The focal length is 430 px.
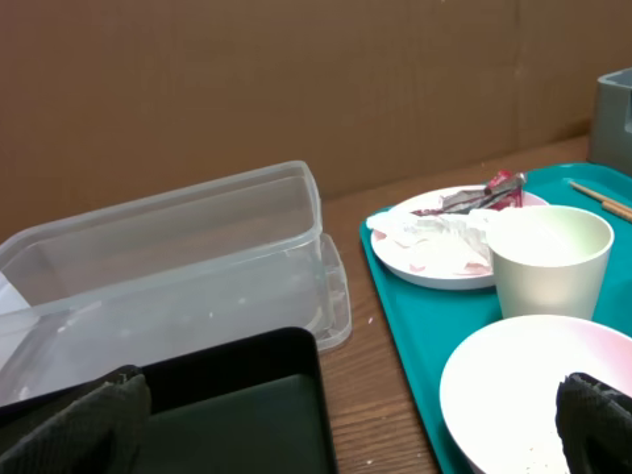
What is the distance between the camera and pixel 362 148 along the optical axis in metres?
0.596

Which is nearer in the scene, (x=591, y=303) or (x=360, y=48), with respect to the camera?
(x=591, y=303)

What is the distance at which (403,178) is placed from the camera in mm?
620

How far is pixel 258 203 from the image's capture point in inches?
18.23

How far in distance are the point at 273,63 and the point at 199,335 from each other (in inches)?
13.98

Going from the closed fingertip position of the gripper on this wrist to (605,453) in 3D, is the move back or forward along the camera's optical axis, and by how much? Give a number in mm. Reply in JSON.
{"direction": "back", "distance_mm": 20}

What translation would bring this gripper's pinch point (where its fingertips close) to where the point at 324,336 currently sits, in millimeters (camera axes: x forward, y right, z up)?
(267, 0, -50)

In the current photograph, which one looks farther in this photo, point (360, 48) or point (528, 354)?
point (360, 48)

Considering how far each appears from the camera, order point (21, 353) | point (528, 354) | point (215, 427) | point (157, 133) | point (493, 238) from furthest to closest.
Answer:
1. point (157, 133)
2. point (21, 353)
3. point (215, 427)
4. point (493, 238)
5. point (528, 354)

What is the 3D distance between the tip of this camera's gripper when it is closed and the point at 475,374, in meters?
0.185

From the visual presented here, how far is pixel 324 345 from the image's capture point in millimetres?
354

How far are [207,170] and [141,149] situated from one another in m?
0.086

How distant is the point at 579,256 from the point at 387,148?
14.12 inches

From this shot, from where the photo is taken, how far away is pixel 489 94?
57.1 centimetres

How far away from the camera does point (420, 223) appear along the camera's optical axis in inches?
16.47

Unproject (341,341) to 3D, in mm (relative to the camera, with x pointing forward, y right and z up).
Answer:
(358, 22, -88)

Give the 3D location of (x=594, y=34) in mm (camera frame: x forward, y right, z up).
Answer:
(543, 377, 274)

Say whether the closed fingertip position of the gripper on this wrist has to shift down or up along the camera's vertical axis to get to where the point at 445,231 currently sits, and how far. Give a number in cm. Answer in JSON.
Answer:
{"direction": "up", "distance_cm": 4.0}

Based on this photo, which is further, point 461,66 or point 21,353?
point 461,66

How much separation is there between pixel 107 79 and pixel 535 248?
1.702 feet

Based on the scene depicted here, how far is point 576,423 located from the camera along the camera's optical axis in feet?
0.273

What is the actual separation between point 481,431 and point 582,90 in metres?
0.549

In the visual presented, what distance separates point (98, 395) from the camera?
3.20 inches

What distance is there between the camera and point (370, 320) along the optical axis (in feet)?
1.227

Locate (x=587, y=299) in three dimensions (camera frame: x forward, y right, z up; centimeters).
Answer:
(24.9, 16.8, -3.9)

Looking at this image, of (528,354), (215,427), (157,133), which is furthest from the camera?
(157,133)

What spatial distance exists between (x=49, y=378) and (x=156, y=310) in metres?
0.115
